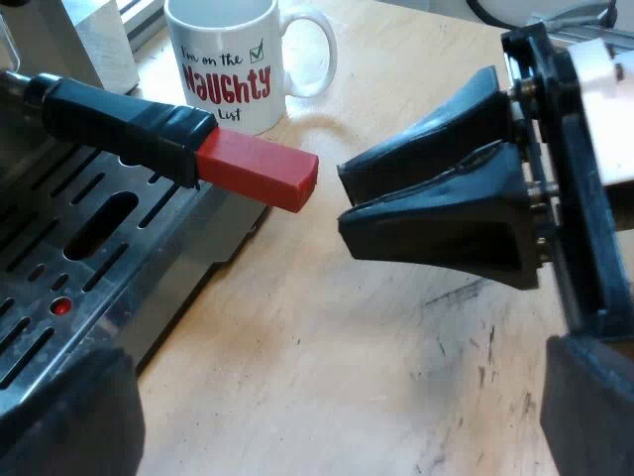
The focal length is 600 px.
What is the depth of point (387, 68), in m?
0.542
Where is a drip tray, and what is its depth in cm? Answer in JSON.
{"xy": [59, 228], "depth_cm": 34.6}
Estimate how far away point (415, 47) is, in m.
0.564
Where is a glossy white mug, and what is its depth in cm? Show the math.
Position in the image: (233, 59)
Edges: (179, 67), (335, 67)
Apparent size = 335 − 179 = 156 px
Physical size ≈ 12.1 cm
Distance from the camera = focal length × physical size / apparent size = 600 × 12.1 / 156 = 46.5 cm
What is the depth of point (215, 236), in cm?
36.4
